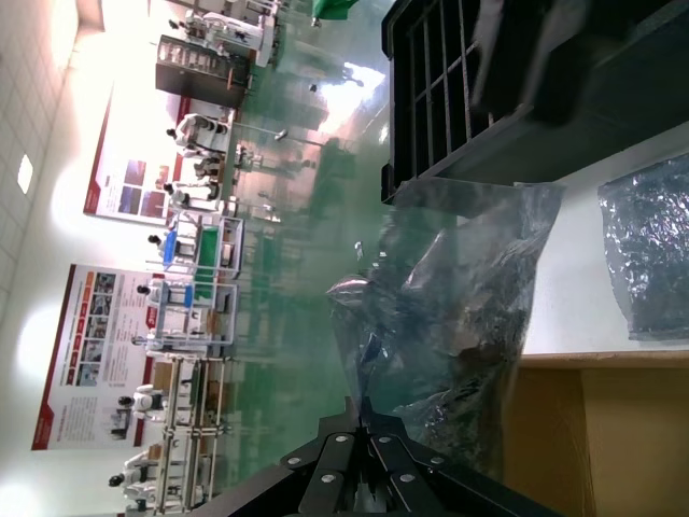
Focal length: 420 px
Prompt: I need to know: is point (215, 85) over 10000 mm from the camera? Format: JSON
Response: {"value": false}

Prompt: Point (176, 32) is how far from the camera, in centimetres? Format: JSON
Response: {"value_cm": 677.7}

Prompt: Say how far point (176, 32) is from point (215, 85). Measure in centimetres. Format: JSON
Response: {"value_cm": 100.7}

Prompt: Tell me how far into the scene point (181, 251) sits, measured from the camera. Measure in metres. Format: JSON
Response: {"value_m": 6.257}

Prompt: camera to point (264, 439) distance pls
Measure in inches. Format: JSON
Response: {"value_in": 174.2}

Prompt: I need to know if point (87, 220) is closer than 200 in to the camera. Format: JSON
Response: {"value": false}

